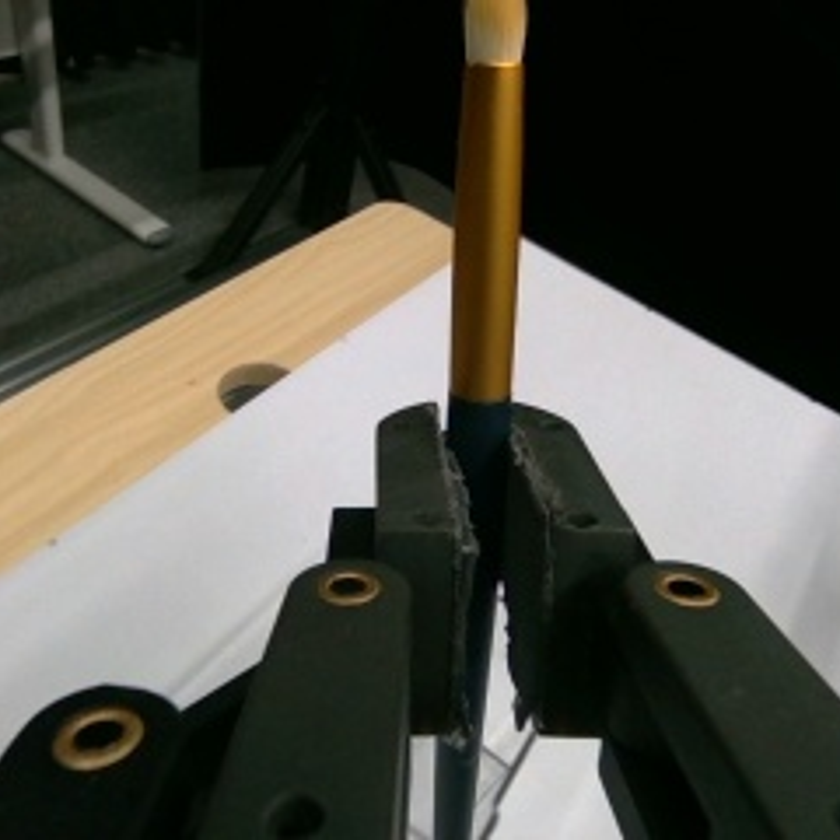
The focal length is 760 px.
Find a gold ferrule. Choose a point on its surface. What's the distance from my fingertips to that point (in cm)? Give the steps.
Where the fingertips would meet: pixel (467, 471), depth ~ 11.4 cm
Gold ferrule: pixel (488, 176), depth ~ 8.7 cm
Ahead = object depth - fingertip depth = 8.7 - 11.4 = -2.7 cm
Right of the fingertips ~ 0.0 cm
Down from the fingertips ~ -3.5 cm
Distance = sqrt(ahead**2 + right**2 + down**2) = sqrt((-2.7)**2 + 0.0**2 + (-3.5)**2) = 4.4 cm
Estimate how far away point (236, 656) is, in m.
0.302
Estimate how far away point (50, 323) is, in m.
1.371
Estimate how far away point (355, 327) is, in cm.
49.6
